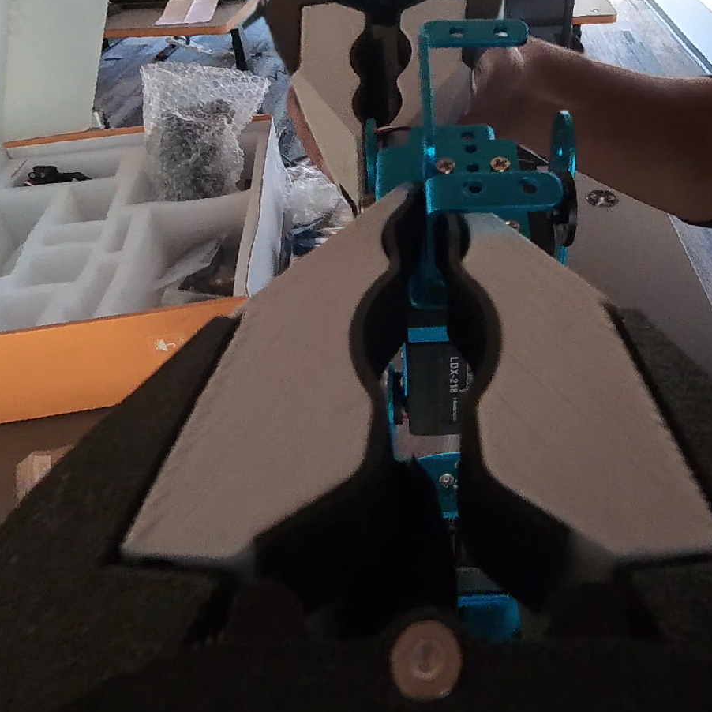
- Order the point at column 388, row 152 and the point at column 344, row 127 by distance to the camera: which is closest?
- the point at column 388, row 152
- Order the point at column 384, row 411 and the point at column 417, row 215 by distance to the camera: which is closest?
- the point at column 384, row 411
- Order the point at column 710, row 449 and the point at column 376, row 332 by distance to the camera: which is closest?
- the point at column 710, row 449
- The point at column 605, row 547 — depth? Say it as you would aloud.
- sixty-five millimetres
